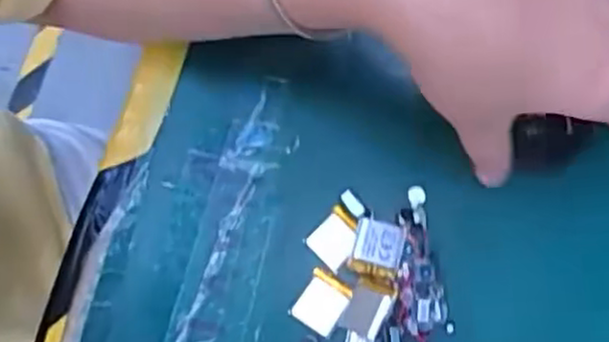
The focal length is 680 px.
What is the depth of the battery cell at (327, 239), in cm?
29.6
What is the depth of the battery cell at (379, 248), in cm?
29.3
